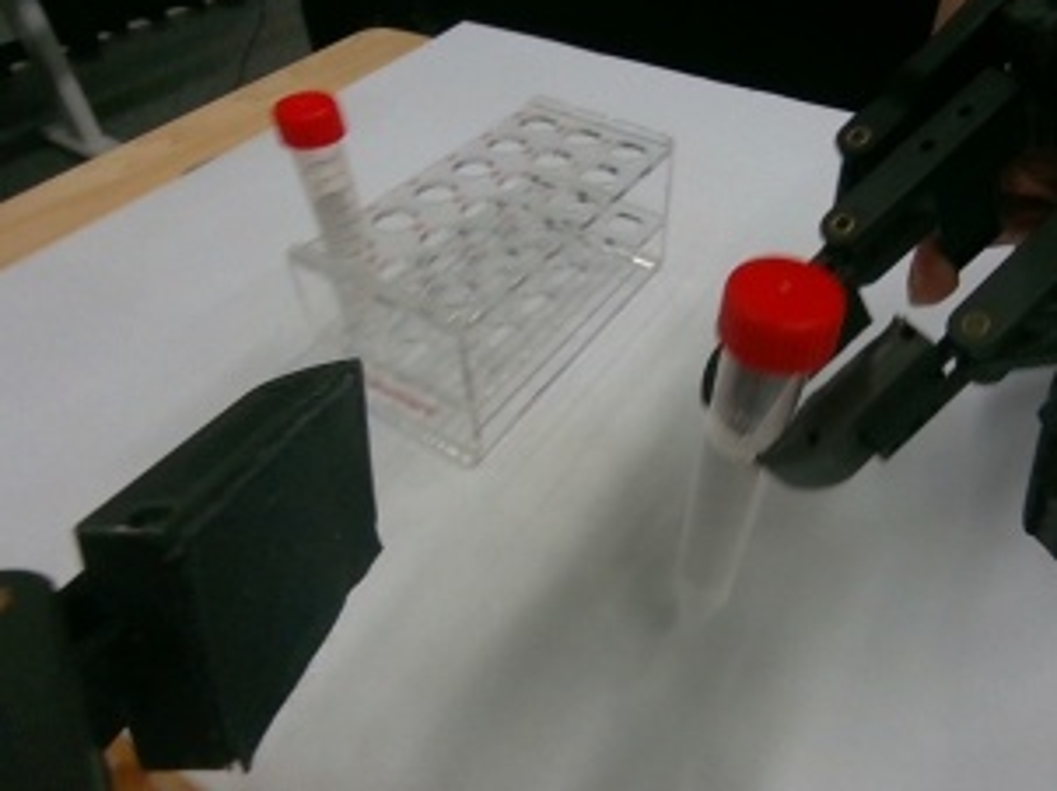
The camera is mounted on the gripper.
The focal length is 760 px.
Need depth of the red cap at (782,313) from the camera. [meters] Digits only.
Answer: 0.126
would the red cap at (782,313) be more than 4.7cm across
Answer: Nope.
